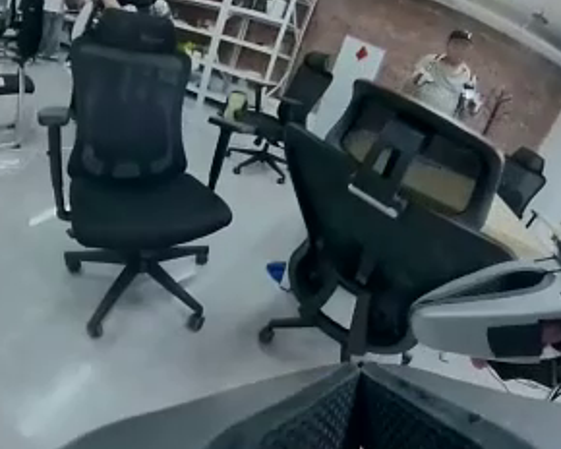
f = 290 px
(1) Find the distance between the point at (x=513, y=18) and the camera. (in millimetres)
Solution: Looks like 2828 millimetres.
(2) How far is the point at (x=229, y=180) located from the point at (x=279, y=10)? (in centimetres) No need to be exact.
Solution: Approximately 294 centimetres.
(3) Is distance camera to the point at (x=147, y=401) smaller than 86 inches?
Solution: Yes
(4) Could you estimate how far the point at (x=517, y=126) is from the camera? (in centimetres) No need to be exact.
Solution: The depth is 344 centimetres.
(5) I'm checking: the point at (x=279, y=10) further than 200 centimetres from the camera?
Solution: Yes
